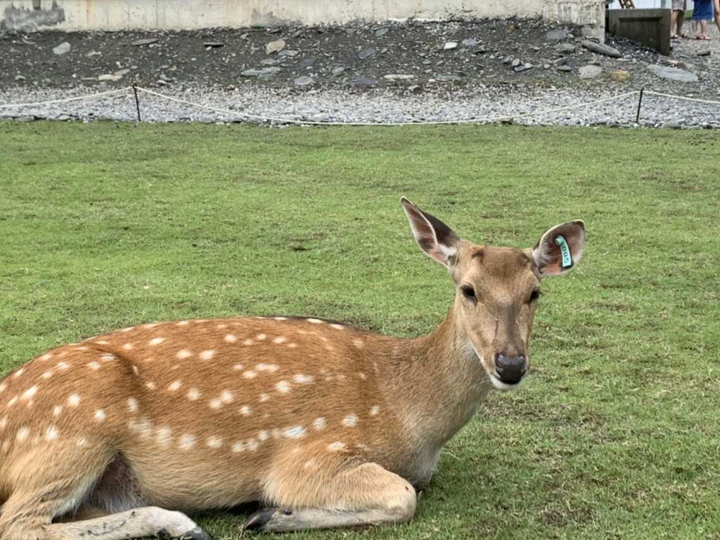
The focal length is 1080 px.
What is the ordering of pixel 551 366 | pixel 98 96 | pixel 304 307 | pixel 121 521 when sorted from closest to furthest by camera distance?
pixel 121 521, pixel 551 366, pixel 304 307, pixel 98 96

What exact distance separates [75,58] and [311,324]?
52.7 feet

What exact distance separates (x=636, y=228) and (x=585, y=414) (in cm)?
438

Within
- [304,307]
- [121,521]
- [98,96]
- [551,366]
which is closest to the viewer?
[121,521]

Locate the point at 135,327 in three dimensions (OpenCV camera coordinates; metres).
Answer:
(-0.99, 0.25, 4.73)

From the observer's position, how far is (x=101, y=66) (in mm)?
19213

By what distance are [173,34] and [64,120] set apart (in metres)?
5.57

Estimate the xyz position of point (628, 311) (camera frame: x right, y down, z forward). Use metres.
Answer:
(1.71, 0.27, 6.97)

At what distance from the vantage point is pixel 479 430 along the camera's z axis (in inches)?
201

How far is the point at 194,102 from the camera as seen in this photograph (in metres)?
16.9

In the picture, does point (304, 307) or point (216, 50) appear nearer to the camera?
point (304, 307)

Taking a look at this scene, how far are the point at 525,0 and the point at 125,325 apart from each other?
1513cm

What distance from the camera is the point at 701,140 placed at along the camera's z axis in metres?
13.5

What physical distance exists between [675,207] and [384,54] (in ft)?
32.0

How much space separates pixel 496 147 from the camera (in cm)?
1327

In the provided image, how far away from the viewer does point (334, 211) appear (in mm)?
10057

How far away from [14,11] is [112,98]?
15.7 feet

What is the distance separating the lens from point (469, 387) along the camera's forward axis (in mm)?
4431

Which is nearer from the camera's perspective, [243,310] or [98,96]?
[243,310]

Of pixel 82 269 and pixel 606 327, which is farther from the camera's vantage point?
pixel 82 269

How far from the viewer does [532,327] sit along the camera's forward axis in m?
4.33

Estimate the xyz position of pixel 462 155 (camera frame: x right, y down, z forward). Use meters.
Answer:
(1.21, -1.35, 12.83)

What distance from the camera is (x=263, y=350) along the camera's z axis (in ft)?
14.9
